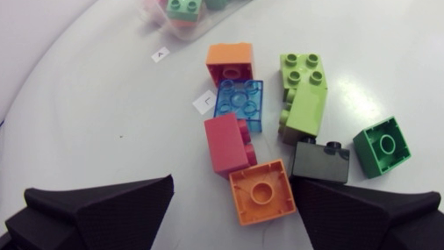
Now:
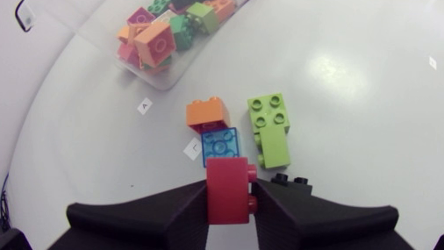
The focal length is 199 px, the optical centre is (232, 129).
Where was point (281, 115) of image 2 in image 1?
[318, 74]
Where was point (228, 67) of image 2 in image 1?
[261, 30]
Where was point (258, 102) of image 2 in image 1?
[293, 57]
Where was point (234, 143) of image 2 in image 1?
[258, 97]
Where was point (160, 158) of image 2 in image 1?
[163, 108]
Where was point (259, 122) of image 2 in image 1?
[292, 77]
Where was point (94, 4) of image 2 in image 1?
out of view
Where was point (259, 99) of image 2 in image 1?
[294, 54]
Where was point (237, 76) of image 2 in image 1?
[269, 38]
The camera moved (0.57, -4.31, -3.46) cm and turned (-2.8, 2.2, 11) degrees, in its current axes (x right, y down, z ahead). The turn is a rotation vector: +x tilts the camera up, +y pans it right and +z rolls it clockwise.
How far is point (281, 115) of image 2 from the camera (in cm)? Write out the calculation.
In image 1: (318, 74)
Lens distortion: too large to triangulate
Depth by eye ≈ 16.2 cm
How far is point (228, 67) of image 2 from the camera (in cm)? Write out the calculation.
In image 1: (261, 30)
Lens distortion: too large to triangulate
Depth by eye ≈ 20.8 cm
